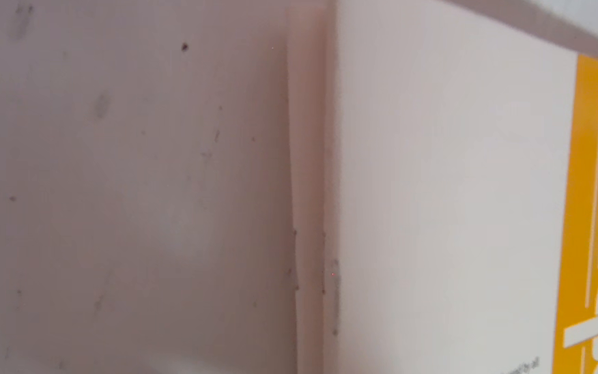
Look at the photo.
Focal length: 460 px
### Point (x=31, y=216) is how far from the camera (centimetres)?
Approx. 8.9 centimeters

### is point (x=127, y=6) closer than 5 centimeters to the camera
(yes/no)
No

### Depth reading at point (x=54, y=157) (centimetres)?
Approx. 9.0 centimeters

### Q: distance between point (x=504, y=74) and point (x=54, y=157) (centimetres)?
Approx. 10.0 centimeters

